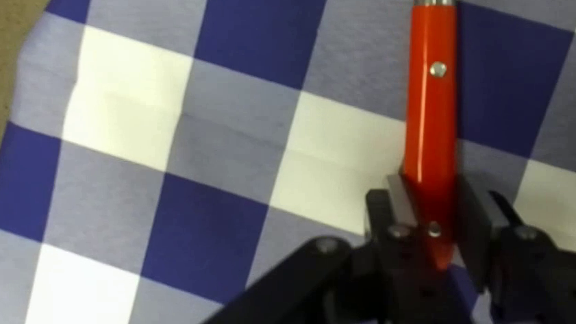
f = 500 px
Q1. Find the difference in distance from the camera, the spot at pixel (122, 200) versus the spot at pixel (527, 128). Use cm.
A1. Around 3.8 cm, I think.

Q2. Find the difference in distance from the camera, the spot at pixel (224, 192) versus the spot at pixel (516, 268). Use cm.
A2. Around 7.9 cm, I think.

Q3. How long would a straight line from the spot at pixel (516, 268) to the red handle at (433, 79) be (cm)?
A3. My estimate is 6.9 cm.

Q4. Which is closer to where the photo was taken from, the red handle at (433, 79) or the spot at pixel (235, 257)?
A4. It looks like the red handle at (433, 79) is nearer.

Q5. What distance separates the spot at pixel (403, 162) from the spot at pixel (277, 106) (cm)?
A5. Close to 4.8 cm.

Q6. Give me the direct distance from the spot at pixel (122, 200) to the spot at pixel (224, 192). Use cm.
A6. I get 4.1 cm.

